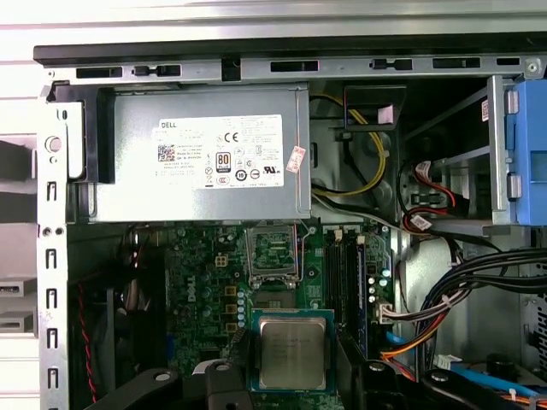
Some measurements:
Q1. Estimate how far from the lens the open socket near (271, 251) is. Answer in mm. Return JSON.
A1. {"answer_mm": 339}

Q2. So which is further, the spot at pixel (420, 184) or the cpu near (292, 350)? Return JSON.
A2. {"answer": "spot at pixel (420, 184)"}

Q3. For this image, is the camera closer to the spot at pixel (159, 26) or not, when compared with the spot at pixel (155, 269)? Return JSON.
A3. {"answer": false}

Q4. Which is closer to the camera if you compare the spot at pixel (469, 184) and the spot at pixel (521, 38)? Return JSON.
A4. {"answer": "spot at pixel (521, 38)"}

